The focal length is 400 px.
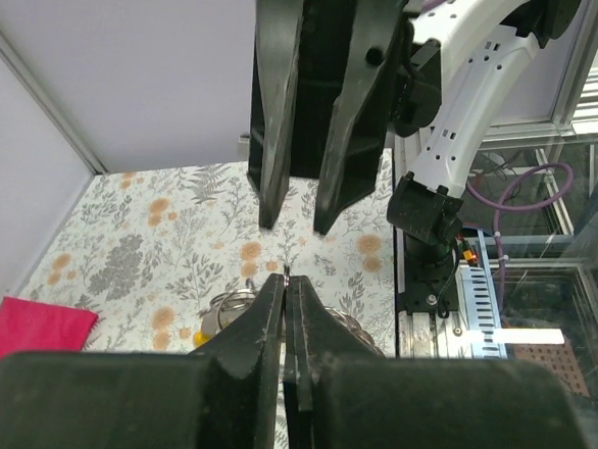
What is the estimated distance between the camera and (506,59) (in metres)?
0.441

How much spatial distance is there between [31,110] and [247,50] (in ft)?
1.613

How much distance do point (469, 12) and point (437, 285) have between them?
0.347 meters

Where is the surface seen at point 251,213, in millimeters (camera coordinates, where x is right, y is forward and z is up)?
(-90, 752, 20)

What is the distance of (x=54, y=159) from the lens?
88.6cm

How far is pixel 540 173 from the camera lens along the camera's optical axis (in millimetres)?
668

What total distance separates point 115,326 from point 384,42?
0.638 m

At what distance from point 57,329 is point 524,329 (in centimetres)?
70.9

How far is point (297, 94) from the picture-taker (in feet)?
0.656

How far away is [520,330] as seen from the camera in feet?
1.667

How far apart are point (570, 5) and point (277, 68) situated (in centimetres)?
42.7

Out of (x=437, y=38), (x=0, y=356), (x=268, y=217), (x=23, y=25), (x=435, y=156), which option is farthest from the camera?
(x=23, y=25)

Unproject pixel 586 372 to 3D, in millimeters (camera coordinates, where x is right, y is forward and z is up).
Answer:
(338, 462, -175)

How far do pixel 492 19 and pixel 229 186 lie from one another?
1.852 feet

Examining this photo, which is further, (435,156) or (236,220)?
(236,220)

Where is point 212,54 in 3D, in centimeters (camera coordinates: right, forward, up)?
(-16.2, 74.5, 31.8)

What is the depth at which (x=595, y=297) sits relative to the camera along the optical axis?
21.79 inches

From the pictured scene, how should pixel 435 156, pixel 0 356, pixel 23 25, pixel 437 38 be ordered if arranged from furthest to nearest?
1. pixel 23 25
2. pixel 0 356
3. pixel 435 156
4. pixel 437 38

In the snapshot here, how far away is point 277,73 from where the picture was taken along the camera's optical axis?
0.544 ft

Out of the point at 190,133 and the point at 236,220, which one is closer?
the point at 236,220

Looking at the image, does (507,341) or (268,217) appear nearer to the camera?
(268,217)

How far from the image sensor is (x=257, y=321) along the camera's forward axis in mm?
95

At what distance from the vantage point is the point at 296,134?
0.681ft
